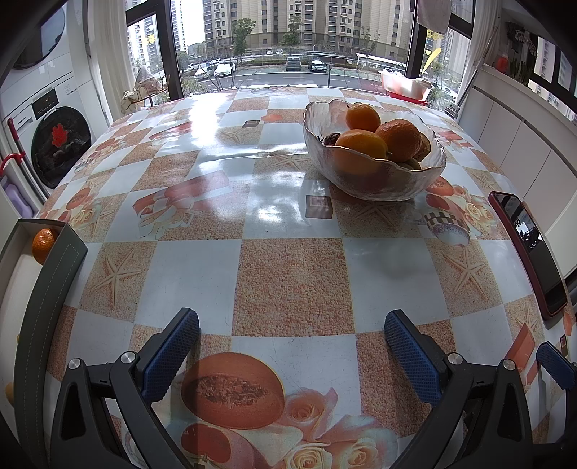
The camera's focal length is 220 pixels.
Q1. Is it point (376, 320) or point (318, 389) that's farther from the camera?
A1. point (376, 320)

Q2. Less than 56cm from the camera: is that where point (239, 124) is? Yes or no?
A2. yes

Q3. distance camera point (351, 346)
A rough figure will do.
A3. about 10cm

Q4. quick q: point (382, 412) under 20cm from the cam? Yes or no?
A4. yes

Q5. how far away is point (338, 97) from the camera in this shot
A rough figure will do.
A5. about 33cm

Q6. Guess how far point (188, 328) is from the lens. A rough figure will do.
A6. about 10cm

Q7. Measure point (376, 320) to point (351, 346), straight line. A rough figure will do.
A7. about 2cm

